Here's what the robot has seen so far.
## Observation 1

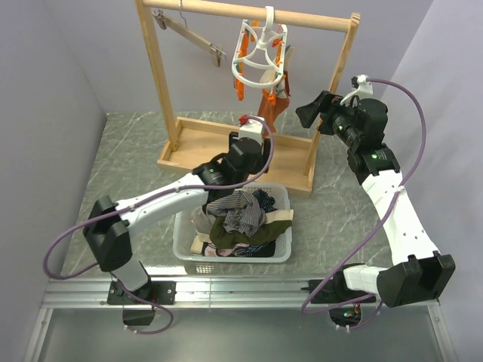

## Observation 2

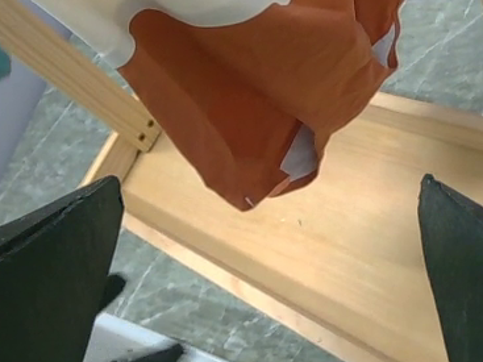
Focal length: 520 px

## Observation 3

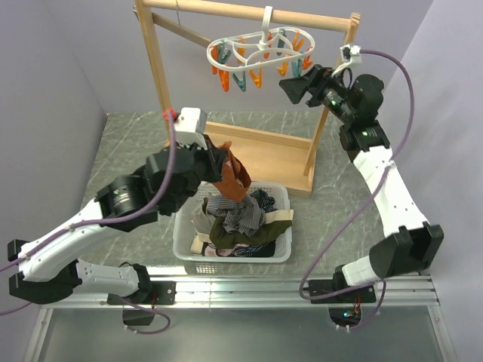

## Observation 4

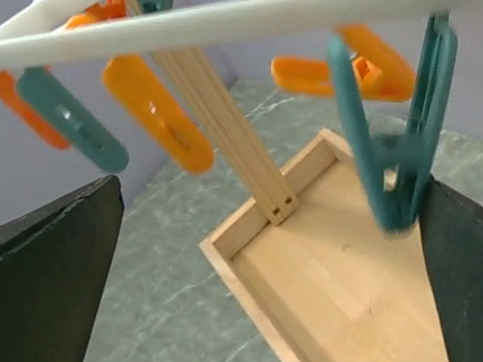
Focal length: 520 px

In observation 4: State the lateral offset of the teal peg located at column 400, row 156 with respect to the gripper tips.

right 3.5 centimeters

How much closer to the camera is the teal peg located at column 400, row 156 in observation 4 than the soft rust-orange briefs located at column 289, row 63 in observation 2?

12.2 centimeters

